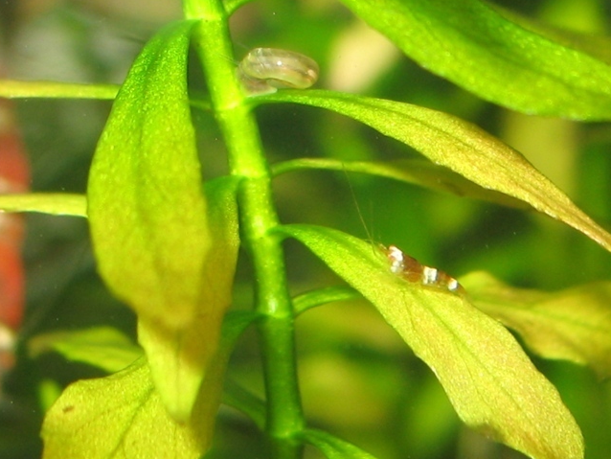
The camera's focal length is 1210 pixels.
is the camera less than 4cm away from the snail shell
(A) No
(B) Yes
(A) No

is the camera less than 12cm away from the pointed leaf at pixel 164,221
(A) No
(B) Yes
(B) Yes

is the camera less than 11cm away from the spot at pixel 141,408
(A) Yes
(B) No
(A) Yes

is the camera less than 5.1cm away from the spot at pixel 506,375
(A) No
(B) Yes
(A) No

